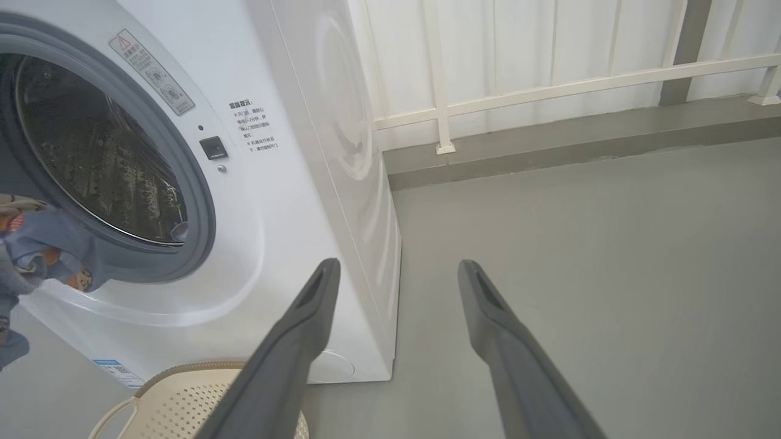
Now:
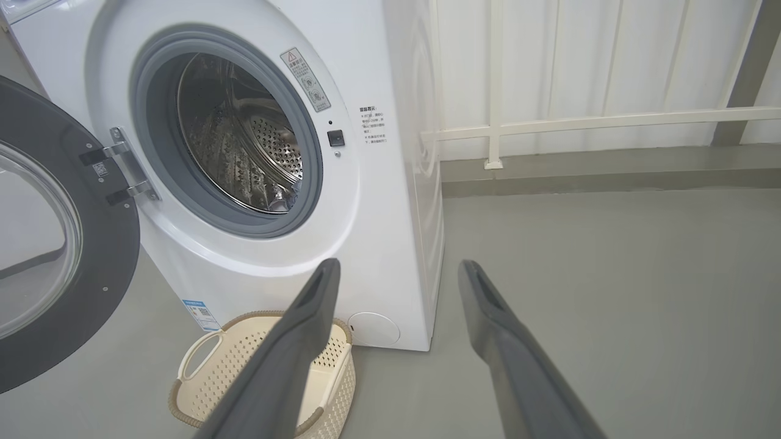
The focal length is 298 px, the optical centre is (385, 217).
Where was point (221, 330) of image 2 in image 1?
[134, 398]
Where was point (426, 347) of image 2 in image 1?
[386, 375]
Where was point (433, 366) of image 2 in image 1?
[397, 396]
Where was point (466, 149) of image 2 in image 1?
[415, 136]
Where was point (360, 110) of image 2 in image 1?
[230, 106]
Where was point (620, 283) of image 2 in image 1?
[589, 264]
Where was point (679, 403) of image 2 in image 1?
[668, 400]
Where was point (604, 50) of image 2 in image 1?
[545, 15]
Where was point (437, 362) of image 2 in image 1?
[402, 388]
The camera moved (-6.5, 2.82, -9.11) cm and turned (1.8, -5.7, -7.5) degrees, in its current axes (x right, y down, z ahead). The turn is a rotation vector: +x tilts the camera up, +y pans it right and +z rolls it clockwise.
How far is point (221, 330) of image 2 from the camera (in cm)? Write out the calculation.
In image 1: (134, 398)
Lens distortion: too large to triangulate
Depth ≈ 57.2 cm
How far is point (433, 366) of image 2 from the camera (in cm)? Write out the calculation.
In image 1: (397, 396)
Lens distortion: small
With the camera's turn undone = (397, 396) rotated by (-1.8, 5.7, 7.5) degrees = (403, 412)
Disparity in y = 412 − 366 = 46 px
Pixels from centre = 412 − 217 = 195 px
Depth = (focal length × move down − pixels from centre × move ahead) ÷ disparity = (298 × 2.82 − 195 × (-9.11)) ÷ 46 = (840.36 − (-1776.45)) ÷ 46 = 2616.81 ÷ 46 = 56.9 cm
